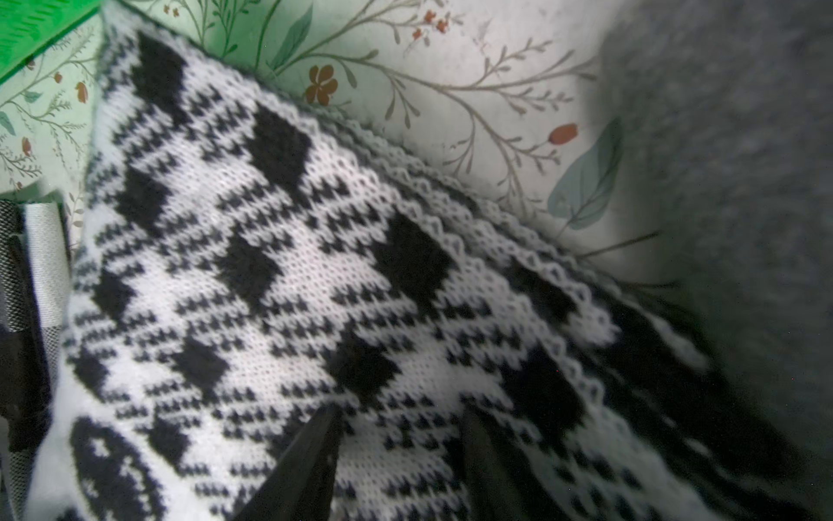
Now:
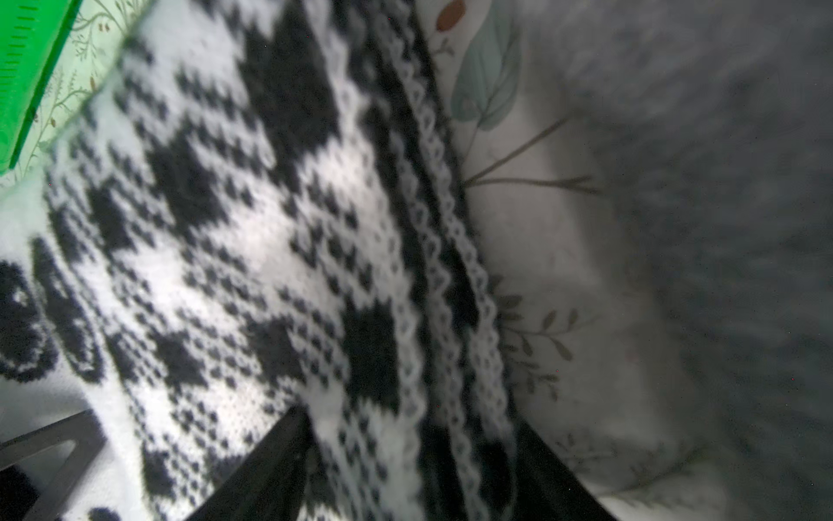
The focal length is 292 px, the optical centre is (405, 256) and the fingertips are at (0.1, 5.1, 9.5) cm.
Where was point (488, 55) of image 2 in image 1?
[587, 175]
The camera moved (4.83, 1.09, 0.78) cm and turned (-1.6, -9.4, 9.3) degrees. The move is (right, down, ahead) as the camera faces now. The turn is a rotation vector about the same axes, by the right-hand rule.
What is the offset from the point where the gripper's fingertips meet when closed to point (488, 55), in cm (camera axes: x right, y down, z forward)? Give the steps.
Match in image 1: (587, 175)
Lens distortion: small
With the camera's turn undone = (587, 175) rotated by (1.6, 9.4, -9.3) degrees = (645, 119)
Disparity in x = 645 - 488 = 157 px
Pixels from centre = 645 - 405 = 240 px
Depth = (focal length * move right - pixels from centre * move ahead) / disparity = (292 * 4.83 - 240 * 0.78) / 157 = (1410.36 - 187.2) / 157 = 1223.16 / 157 = 7.8 cm
Right of the camera ~ 2.2 cm
Down from the camera ~ -5.0 cm
Offset = (right, down, depth) - fingertips = (2.2, -5.0, 7.8) - (0.1, 5.1, 9.5) = (2.1, -10.1, -1.7) cm
Is that point where the fingertips would close? no
